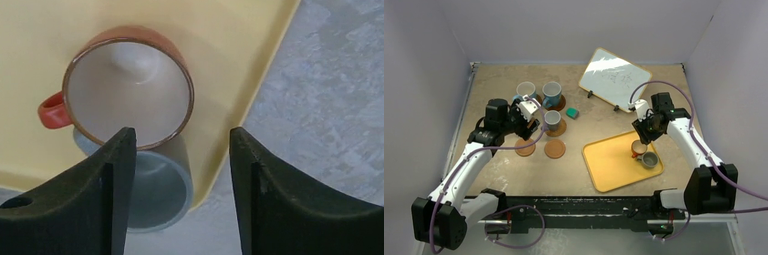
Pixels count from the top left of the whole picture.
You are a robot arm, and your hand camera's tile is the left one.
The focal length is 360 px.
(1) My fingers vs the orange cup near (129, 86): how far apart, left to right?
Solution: 3.5 centimetres to the left
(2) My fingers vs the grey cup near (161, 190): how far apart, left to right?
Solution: 1.5 centimetres to the left
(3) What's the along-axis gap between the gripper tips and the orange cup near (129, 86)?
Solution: 7.0 centimetres
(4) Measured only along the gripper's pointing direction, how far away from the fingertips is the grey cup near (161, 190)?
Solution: 2.1 centimetres
